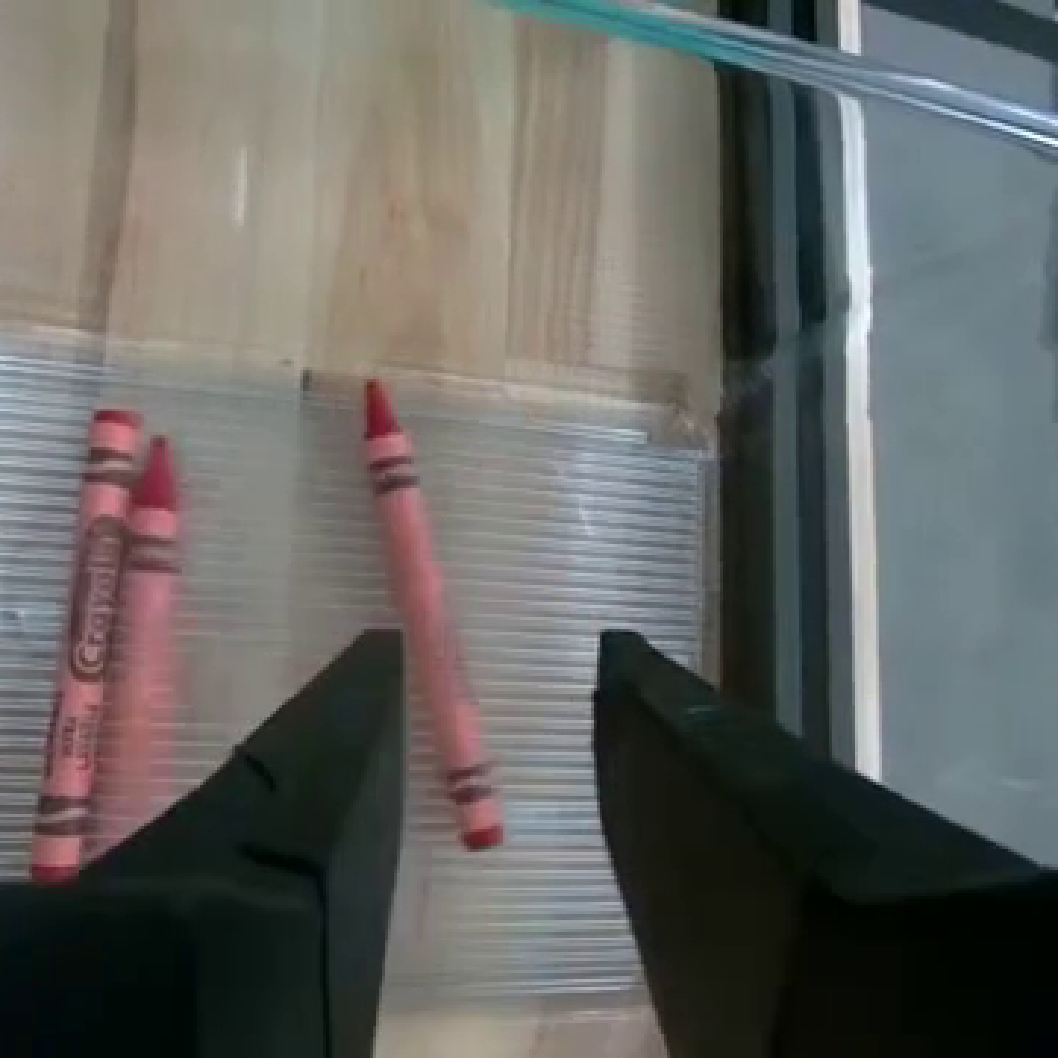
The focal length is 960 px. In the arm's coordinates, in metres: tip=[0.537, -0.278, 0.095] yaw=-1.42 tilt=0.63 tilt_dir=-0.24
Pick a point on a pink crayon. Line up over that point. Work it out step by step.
Pink crayon: pixel (436, 656)
Where the gripper would land: (363, 704)
Gap right in the picture ≈ 0.014 m
Gap up in the picture ≈ 0.010 m
Picture right, in the arm's axes = (cos(yaw), sin(yaw)) = (cos(-1.42), sin(-1.42)) = (0.150, -0.989)
Picture up, in the arm's axes = (-sin(yaw), cos(yaw)) = (0.989, 0.150)
Move = gap right × picture right + gap up × picture up = 0.014 × (0.150, -0.989) + 0.010 × (0.989, 0.150) = (0.012, -0.012) m
New position = tip + move = (0.537, -0.278) + (0.012, -0.012) = (0.549, -0.290) m
Length of the move = √(0.012² + (-0.012)²) = 0.017 m
Lined up before moving (within 0.02 m)? 0.017 < 0.02, so yes
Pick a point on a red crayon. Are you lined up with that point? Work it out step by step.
Red crayon: pixel (63, 818)
Where the gripper would land: (363, 704)
Gap right in the picture ≈ -0.055 m
Gap up in the picture ≈ -0.021 m
Picture right, in the arm's axes = (cos(yaw), sin(yaw)) = (cos(-1.42), sin(-1.42)) = (0.150, -0.989)
Picture up, in the arm's axes = (-sin(yaw), cos(yaw)) = (0.989, 0.150)
Move = gap right × picture right + gap up × picture up = -0.055 × (0.150, -0.989) + (-0.021) × (0.989, 0.150) = (-0.029, 0.051) m
New position = tip + move = (0.537, -0.278) + (-0.029, 0.051) = (0.508, -0.227) m
Length of the move = √((-0.029)² + 0.051²) = 0.059 m
Lined up (within 0.02 m)? 0.059 ≥ 0.02, so no
